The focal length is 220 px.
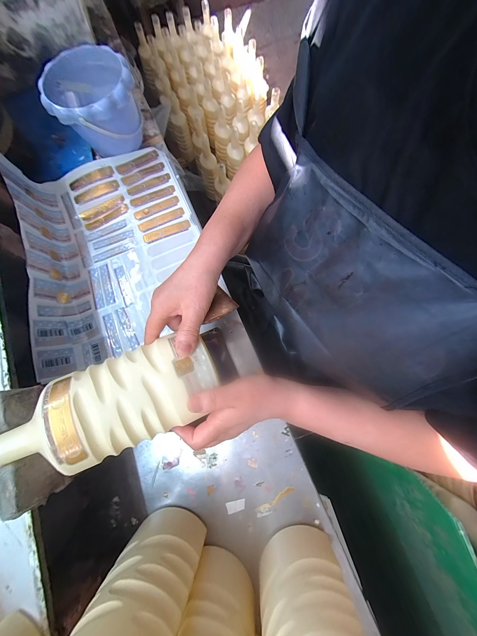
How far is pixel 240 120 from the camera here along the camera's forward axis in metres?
0.909

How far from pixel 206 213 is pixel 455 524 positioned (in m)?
1.192

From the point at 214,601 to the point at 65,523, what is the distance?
0.231 meters

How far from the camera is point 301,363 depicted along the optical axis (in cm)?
29.0

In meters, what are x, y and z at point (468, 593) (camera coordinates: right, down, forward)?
(0.324, 0.389, 0.309)

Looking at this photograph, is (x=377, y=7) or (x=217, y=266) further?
(x=217, y=266)

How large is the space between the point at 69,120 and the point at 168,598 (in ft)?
2.172

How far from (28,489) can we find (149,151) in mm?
577

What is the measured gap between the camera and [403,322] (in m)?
0.179

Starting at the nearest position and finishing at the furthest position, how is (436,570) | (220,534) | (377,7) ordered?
(377,7), (220,534), (436,570)

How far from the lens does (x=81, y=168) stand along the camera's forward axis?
440 millimetres

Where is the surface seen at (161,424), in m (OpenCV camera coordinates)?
(-0.085, 0.118, 0.242)

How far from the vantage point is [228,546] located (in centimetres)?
31.2

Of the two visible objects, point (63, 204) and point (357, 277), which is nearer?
point (357, 277)

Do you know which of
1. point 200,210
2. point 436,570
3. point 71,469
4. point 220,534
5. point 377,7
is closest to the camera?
point 377,7

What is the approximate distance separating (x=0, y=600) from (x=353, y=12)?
1.847 feet

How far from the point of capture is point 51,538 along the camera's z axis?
301 millimetres

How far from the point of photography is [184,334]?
0.808 feet

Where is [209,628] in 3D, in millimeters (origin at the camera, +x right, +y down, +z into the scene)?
(-29, 312, 220)

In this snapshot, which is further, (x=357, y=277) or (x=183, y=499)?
(x=183, y=499)

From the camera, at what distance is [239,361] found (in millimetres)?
368

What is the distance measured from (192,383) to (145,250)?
0.293 metres

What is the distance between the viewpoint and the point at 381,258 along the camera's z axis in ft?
0.564
